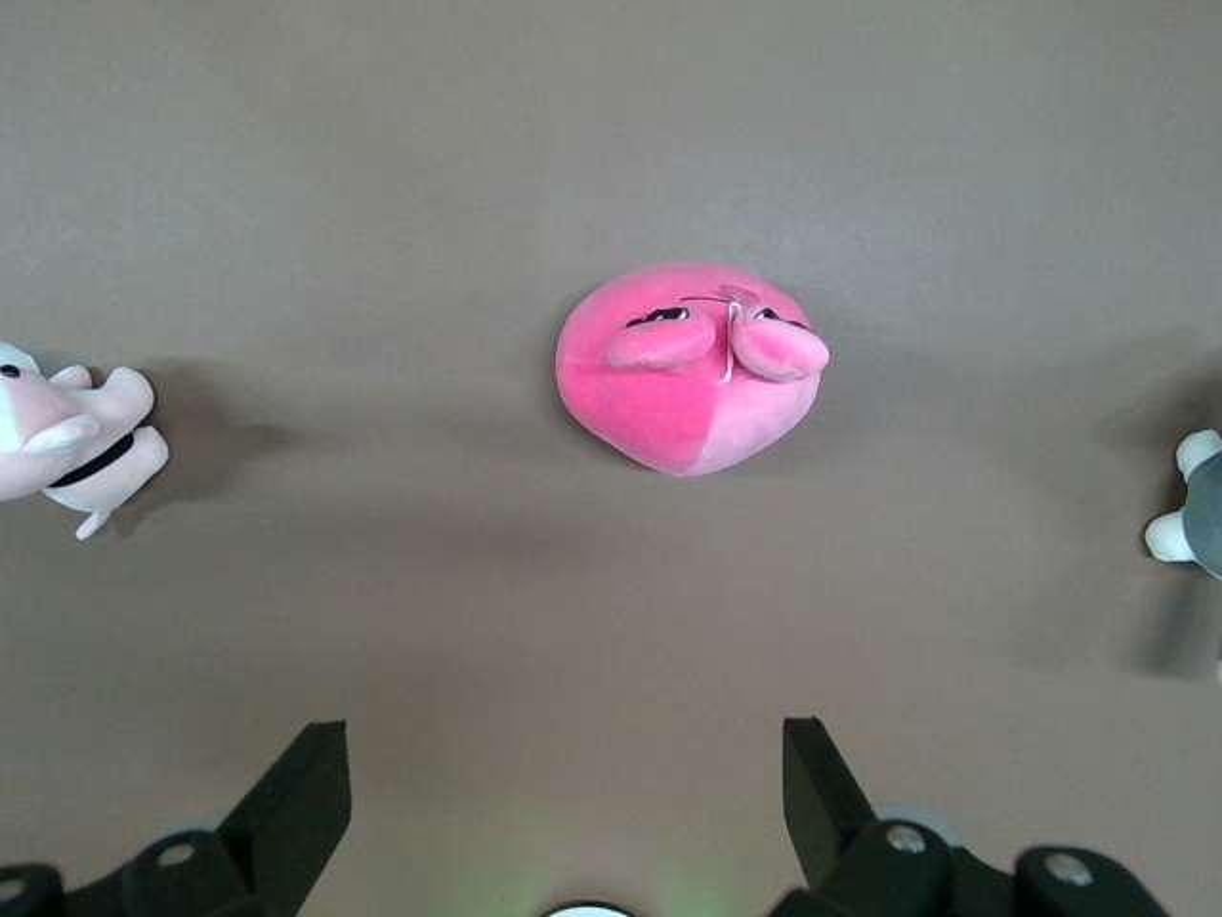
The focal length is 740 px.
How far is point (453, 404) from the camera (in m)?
0.622
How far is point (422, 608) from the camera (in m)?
0.657
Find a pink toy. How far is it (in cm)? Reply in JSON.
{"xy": [690, 363], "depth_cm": 45.0}
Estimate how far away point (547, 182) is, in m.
0.586
